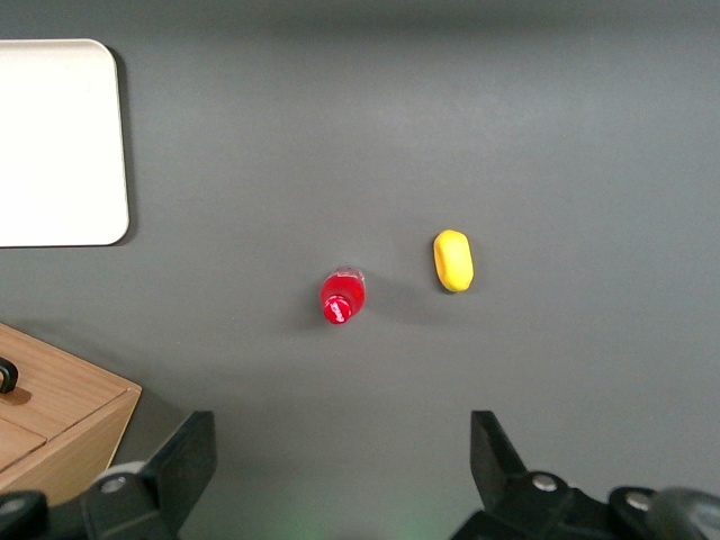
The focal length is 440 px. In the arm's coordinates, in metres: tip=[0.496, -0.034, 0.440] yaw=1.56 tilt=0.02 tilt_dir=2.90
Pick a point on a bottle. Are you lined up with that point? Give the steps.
Bottle: at (343, 287)
Spot straight below the gripper: (356, 283)
Offset right in the image ≈ -0.014 m
Offset up in the image ≈ 0.000 m
Image right, in the arm's axes = (cos(yaw), sin(yaw)) = (cos(1.56), sin(1.56)) = (0.011, 1.000)
Image up, in the arm's axes = (-sin(yaw), cos(yaw)) = (-1.000, 0.011)
Move = offset right × image right + offset up × image up = -0.014 × (0.011, 1.000) + 0.000 × (-1.000, 0.011) = (0.000, -0.014) m
Goal = tip + move = (0.496, -0.034) + (0.000, -0.014) = (0.496, -0.048) m
Length of the move = √(0.000² + (-0.014)²) = 0.014 m
Lined up (within 0.02 m)? 0.014 < 0.02, so yes
